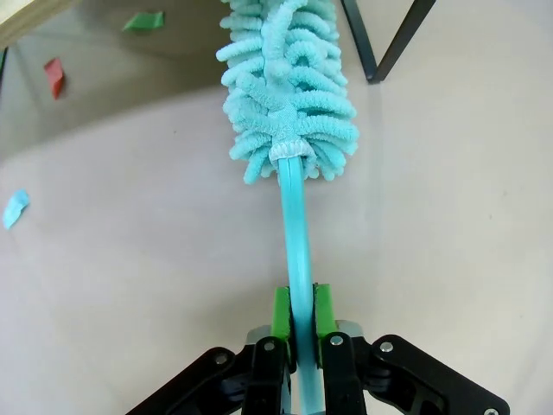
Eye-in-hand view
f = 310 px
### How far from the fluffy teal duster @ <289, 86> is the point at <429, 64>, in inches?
6.5 in

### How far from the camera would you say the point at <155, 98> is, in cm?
22.8 cm

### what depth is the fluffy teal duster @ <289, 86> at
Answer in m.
0.126 m

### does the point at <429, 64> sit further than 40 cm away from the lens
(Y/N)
N

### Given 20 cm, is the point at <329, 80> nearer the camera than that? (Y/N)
Y

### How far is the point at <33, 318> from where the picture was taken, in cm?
23.3 cm

